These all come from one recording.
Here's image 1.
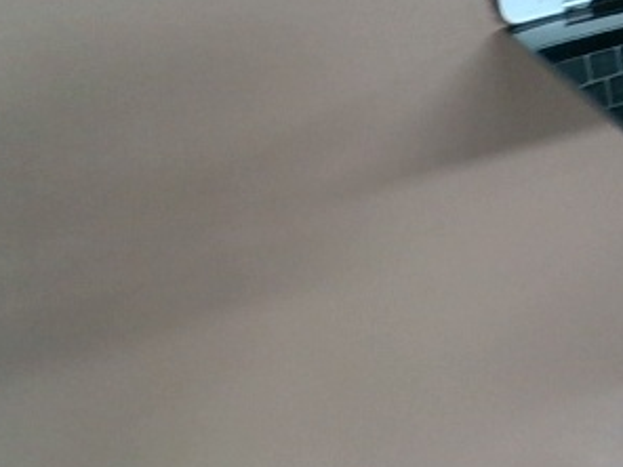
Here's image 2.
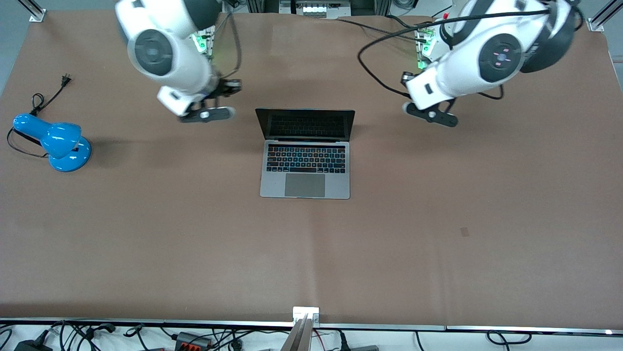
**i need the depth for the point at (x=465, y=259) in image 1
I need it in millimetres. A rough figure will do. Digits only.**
488

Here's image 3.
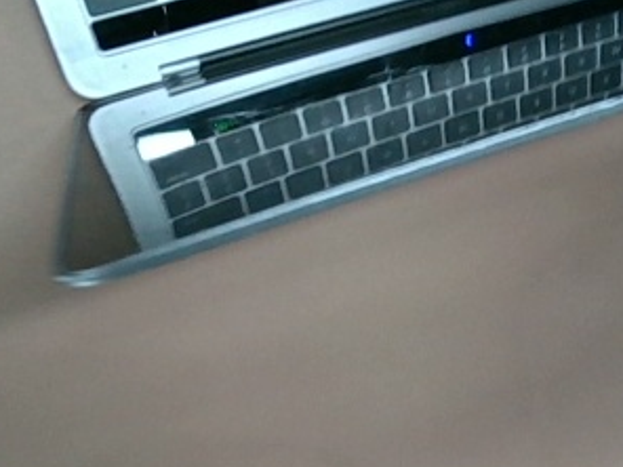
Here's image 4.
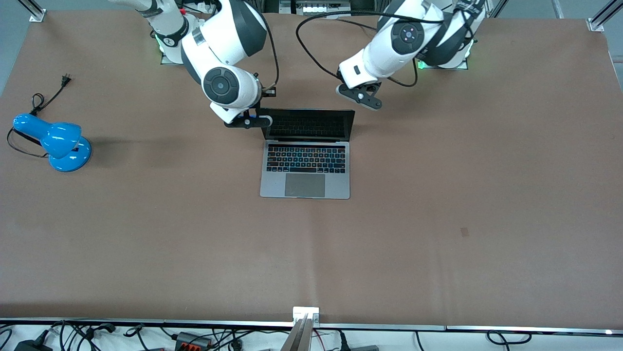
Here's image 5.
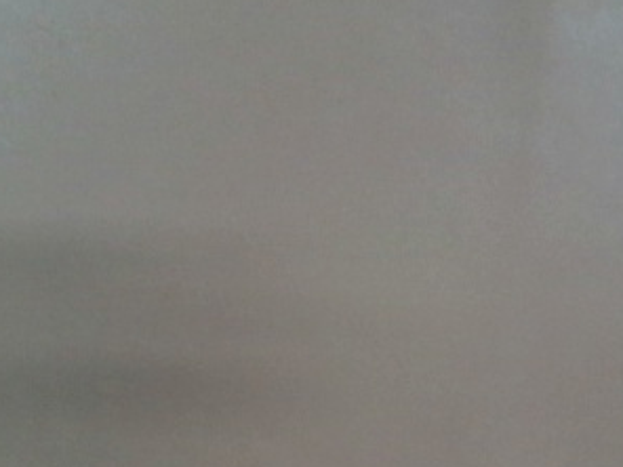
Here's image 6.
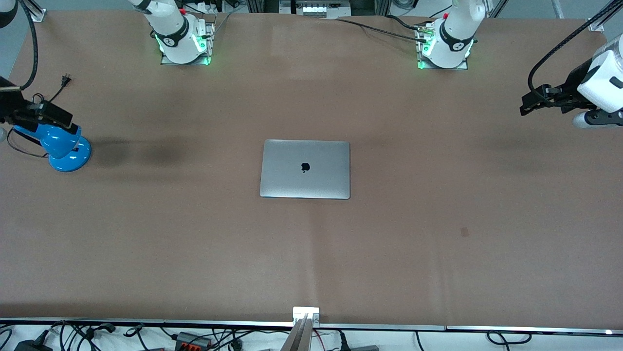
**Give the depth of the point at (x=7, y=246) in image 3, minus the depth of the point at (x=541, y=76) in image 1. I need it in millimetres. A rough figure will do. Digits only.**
-112

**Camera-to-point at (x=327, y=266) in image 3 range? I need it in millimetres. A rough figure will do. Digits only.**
364

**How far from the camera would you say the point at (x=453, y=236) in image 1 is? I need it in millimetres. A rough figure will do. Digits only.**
479

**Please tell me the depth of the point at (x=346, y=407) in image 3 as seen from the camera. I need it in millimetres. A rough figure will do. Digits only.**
383

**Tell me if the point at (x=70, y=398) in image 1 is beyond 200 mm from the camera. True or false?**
True

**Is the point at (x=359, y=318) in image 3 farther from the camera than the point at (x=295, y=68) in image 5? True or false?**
False

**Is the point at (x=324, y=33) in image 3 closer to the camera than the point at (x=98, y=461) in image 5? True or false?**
True

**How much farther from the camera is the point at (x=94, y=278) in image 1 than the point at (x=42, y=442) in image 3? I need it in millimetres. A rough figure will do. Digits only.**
112

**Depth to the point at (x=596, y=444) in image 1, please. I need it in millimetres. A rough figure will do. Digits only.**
566

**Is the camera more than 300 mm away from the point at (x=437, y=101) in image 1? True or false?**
True

